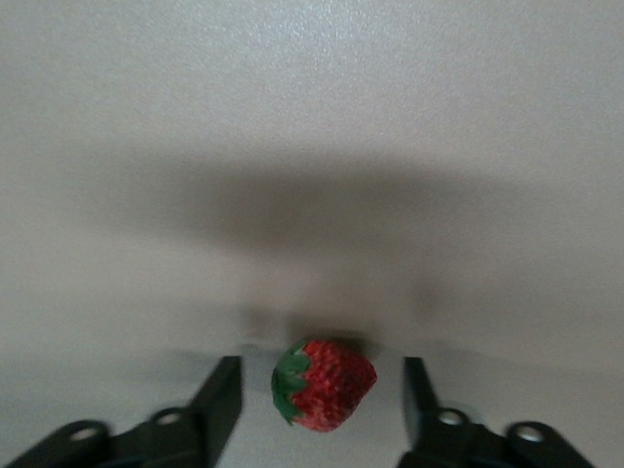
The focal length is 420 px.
Q1. gripper aperture needed for the red strawberry?
[A] 3 cm
[B] 6 cm
A1. [A] 3 cm

Q2. Depth estimate for the red strawberry, please.
[A] 14 cm
[B] 7 cm
A2. [A] 14 cm

